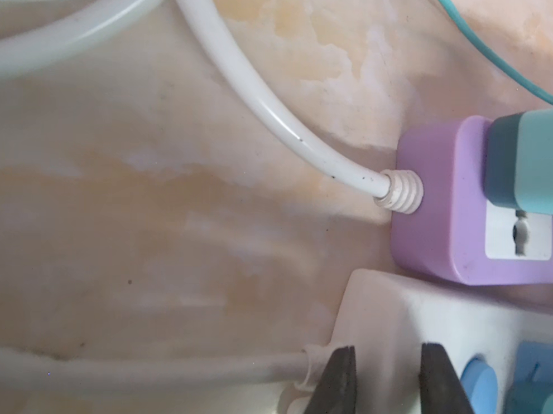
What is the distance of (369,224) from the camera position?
126 mm

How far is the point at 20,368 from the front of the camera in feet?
0.336

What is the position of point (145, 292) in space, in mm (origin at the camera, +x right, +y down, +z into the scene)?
(-30, 19, 108)

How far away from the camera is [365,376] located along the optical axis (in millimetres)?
103

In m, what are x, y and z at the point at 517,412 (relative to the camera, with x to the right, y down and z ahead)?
(0.070, 0.058, 0.103)

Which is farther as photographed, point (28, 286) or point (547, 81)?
point (547, 81)

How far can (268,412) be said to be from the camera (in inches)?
4.66

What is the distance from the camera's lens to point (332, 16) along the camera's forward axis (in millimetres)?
119

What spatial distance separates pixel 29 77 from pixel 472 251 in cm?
11.7

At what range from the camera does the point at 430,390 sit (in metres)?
0.074

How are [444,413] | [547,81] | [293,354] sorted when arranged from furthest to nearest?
[547,81] → [293,354] → [444,413]

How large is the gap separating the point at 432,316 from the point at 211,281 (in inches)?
2.37

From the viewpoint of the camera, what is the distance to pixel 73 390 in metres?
0.105

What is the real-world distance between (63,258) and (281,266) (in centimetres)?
5.0

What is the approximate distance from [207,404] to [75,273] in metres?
0.045

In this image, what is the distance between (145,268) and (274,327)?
0.038 m

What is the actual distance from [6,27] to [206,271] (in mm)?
67

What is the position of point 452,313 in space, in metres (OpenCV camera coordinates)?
(0.049, 0.029, 0.100)

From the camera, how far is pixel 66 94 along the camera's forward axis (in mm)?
101

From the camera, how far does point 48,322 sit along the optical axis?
0.103m

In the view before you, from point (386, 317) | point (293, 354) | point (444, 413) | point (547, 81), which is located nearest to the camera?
point (444, 413)

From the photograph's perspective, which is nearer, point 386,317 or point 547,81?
point 386,317
